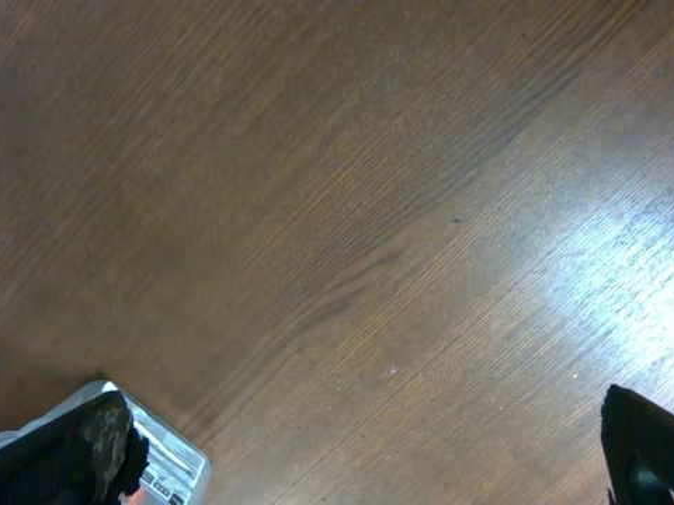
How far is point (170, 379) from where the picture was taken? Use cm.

33.8

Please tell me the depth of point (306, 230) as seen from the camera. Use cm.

31.6

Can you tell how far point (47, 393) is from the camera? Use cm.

34.2

